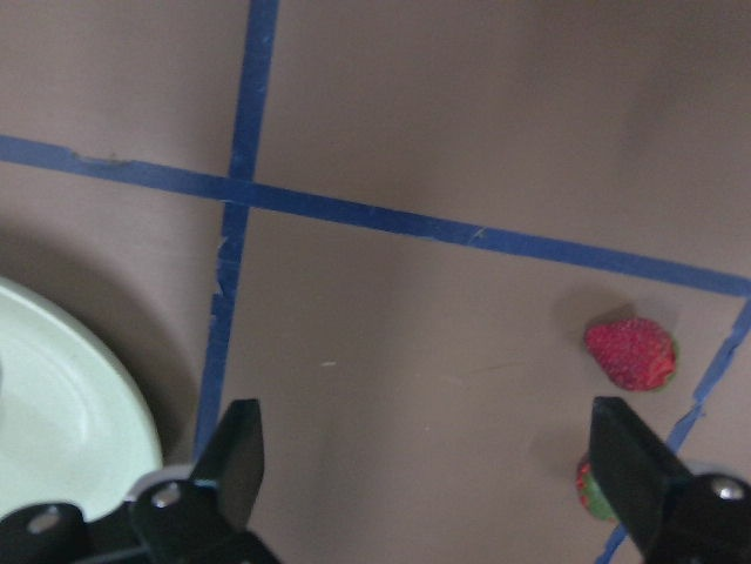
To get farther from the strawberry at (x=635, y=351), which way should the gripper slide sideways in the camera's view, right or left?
left

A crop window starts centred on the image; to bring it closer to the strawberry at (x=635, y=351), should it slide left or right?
right

